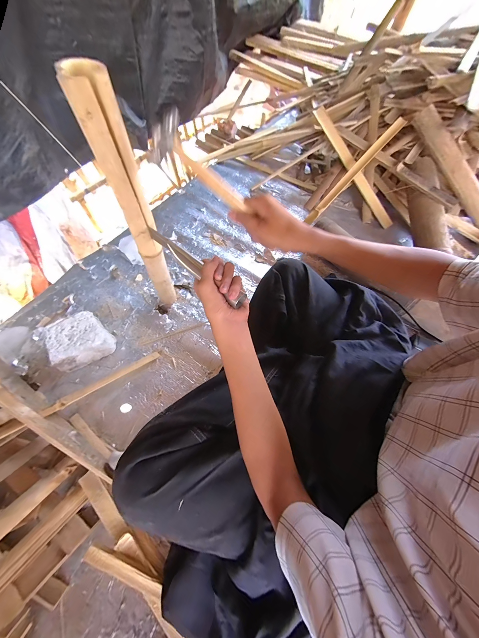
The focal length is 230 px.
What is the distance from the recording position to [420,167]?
0.787 m

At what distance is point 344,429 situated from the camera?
0.393 metres

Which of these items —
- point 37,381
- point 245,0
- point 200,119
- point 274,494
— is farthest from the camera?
point 200,119

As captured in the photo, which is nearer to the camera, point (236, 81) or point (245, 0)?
point (245, 0)

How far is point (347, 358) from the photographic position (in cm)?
44.0

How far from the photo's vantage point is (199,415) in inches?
16.14

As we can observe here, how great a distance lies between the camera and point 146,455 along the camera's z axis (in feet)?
1.112

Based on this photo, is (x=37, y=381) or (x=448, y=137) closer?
(x=37, y=381)

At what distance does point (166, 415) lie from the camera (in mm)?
430

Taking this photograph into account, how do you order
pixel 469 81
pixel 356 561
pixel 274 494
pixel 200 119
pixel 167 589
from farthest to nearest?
pixel 200 119, pixel 469 81, pixel 167 589, pixel 274 494, pixel 356 561

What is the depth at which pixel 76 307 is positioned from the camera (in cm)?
67.4

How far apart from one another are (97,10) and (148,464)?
1295 mm

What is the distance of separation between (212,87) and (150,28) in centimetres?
39.0

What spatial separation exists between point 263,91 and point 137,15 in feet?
3.637

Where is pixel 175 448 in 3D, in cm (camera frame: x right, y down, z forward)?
(-10.1, 20.0, 35.6)

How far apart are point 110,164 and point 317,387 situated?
1.616ft

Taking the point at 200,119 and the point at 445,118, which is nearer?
the point at 445,118

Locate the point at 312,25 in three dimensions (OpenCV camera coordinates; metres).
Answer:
(0.441, -1.789, 1.315)

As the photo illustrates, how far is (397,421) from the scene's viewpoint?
0.317 meters

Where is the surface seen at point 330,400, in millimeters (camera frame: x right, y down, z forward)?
(166, 150, 417)

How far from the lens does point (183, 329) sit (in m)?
0.662

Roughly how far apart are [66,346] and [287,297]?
54.3 centimetres

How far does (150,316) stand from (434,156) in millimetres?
1105
